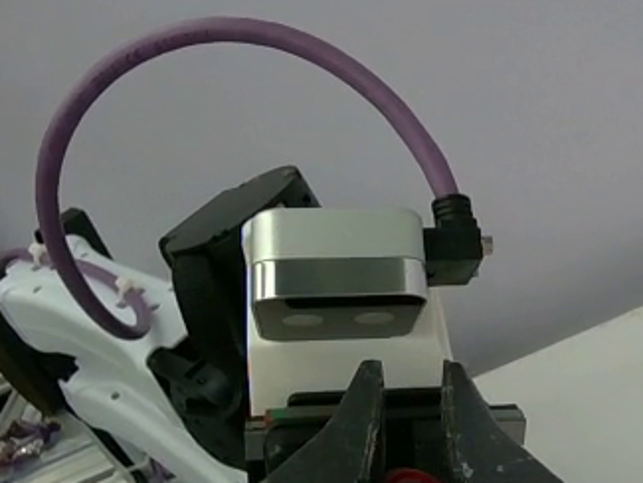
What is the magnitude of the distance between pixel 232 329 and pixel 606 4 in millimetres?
504

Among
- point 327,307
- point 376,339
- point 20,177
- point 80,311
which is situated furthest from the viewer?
point 20,177

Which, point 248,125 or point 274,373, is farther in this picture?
point 248,125

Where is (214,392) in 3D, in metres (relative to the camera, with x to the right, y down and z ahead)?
(-0.045, 0.065, 0.336)

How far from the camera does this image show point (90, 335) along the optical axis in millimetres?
437

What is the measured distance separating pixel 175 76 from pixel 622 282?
46.8cm

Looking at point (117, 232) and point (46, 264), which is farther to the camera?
point (117, 232)

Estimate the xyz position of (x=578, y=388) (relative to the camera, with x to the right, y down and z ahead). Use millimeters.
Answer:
(223, 128, 644)

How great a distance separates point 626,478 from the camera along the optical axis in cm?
54.1

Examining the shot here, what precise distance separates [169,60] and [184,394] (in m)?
0.371

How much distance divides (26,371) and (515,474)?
494mm

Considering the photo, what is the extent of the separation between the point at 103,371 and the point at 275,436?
1.091ft

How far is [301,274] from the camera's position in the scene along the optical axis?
0.181m

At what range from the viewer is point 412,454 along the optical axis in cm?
20.3

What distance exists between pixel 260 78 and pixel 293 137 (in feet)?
0.189

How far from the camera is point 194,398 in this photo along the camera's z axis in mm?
349

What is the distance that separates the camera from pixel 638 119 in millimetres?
684

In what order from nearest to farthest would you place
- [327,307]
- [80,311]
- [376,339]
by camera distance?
1. [327,307]
2. [376,339]
3. [80,311]

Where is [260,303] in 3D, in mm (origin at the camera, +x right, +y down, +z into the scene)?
(-14, 15, 183)

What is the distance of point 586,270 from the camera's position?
74.9cm

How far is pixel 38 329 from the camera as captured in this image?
0.494 meters

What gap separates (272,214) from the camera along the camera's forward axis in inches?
7.32

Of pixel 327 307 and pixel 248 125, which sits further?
pixel 248 125
